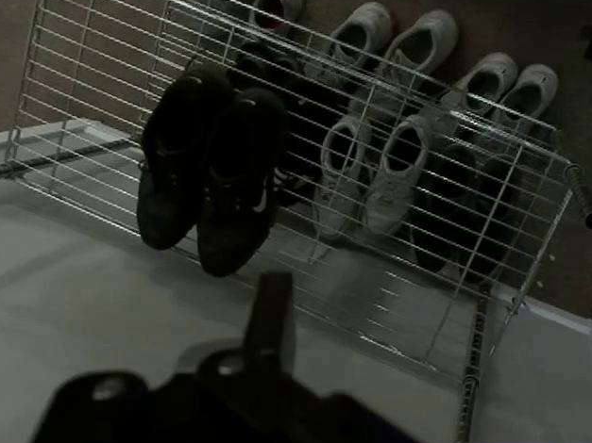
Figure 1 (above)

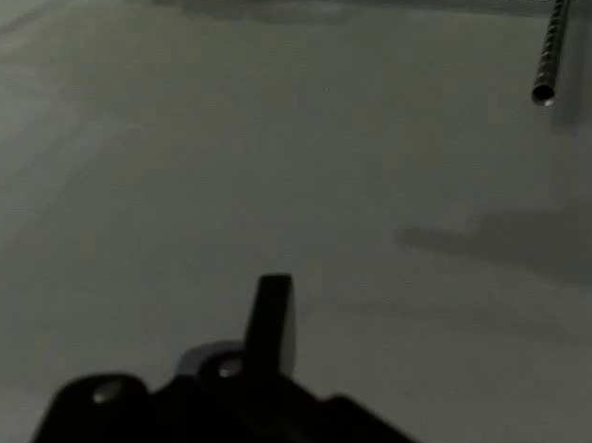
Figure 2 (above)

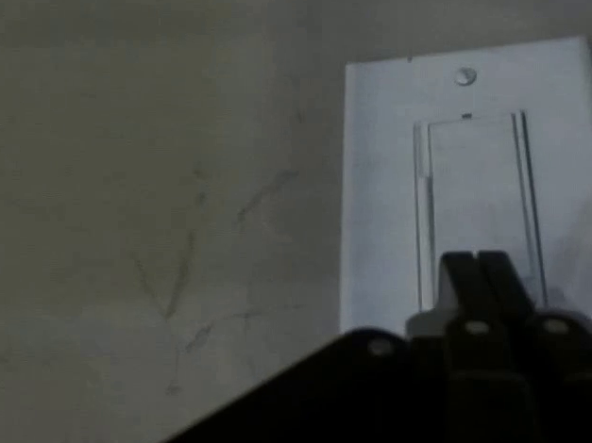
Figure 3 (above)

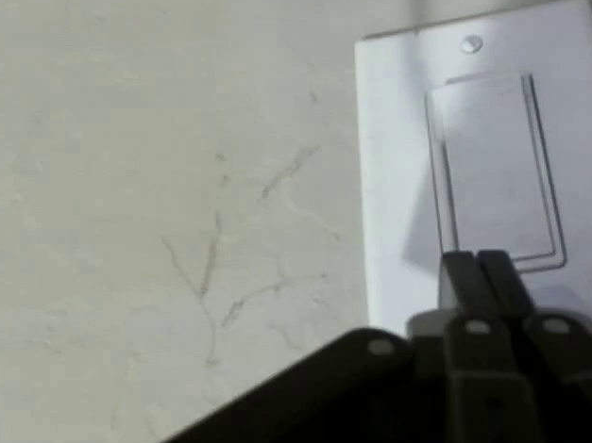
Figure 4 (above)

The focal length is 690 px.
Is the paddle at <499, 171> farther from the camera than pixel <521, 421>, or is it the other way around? the paddle at <499, 171>
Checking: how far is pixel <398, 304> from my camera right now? 0.20 m
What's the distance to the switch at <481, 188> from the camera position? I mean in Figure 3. 0.21 m
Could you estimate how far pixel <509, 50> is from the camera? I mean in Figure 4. 0.23 m
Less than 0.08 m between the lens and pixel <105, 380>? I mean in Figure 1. no
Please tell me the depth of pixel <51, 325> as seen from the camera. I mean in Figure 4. 0.24 m
